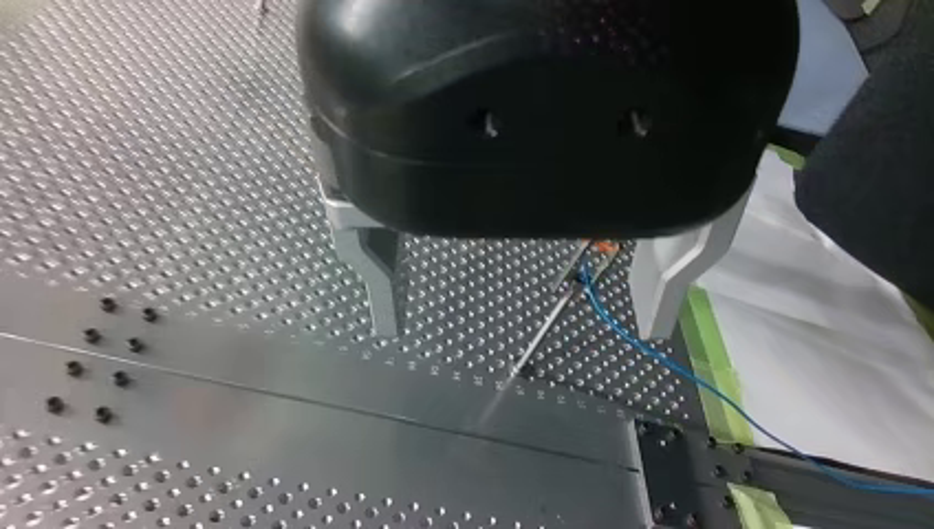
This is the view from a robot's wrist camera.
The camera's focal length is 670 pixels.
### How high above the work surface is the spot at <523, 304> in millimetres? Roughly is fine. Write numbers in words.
zero millimetres

